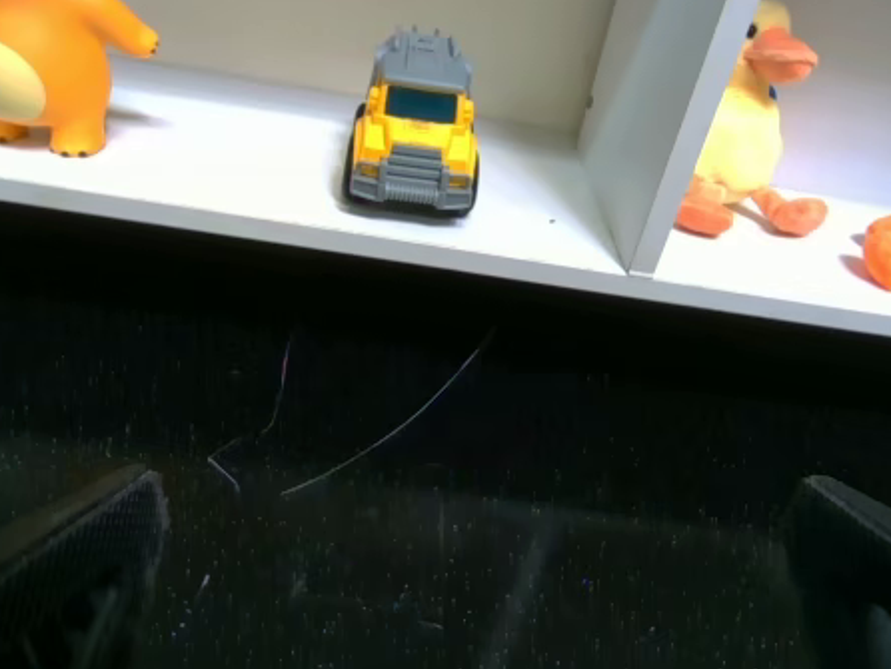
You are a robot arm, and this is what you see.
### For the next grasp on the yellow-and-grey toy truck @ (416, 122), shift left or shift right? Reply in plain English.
Compared with the jaws, the yellow-and-grey toy truck @ (416, 122) is off to the left.

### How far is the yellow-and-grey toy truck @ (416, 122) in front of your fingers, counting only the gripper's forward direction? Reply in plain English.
Only counting the approach direction, the yellow-and-grey toy truck @ (416, 122) is forward of the fingertip plane by 0.247 meters.

